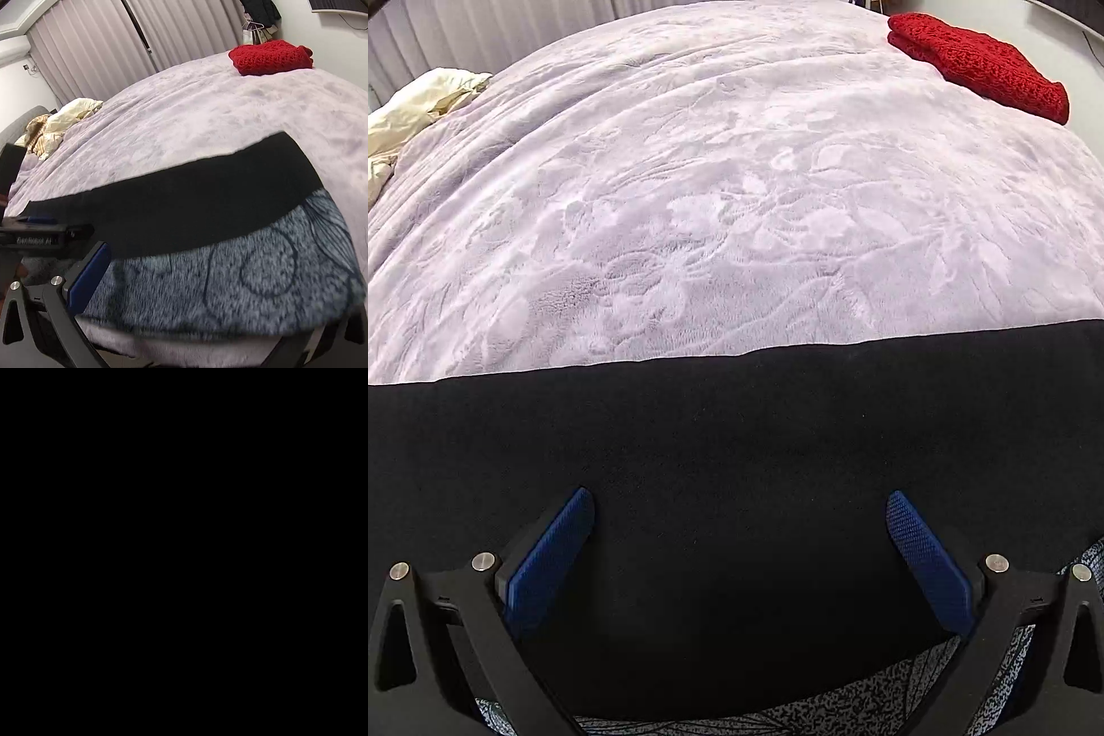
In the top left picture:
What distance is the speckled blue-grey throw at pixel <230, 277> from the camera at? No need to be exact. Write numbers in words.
nine centimetres

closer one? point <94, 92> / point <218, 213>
point <218, 213>

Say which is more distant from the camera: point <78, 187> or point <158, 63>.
point <158, 63>

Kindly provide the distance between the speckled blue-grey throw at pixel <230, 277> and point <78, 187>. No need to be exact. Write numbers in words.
twenty-nine centimetres

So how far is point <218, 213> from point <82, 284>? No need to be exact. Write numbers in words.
ten centimetres

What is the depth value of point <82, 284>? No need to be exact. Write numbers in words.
seven centimetres

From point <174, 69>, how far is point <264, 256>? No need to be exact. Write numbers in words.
one hundred twenty-five centimetres

